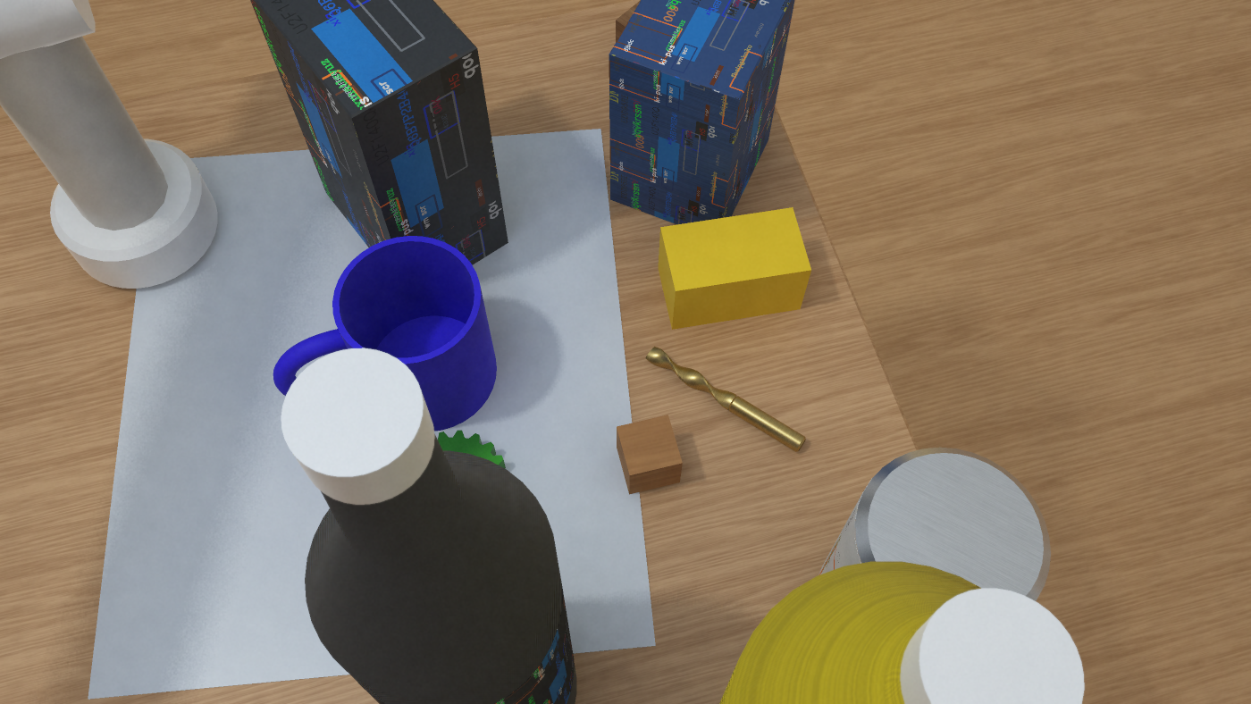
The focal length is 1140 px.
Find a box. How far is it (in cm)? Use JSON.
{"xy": [391, 117], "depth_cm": 47.9}
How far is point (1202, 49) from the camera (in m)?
1.73
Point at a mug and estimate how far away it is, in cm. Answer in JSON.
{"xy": [411, 320], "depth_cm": 59.0}
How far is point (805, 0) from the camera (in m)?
1.77
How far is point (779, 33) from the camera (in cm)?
54.7
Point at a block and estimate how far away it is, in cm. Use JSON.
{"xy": [733, 267], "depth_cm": 56.5}
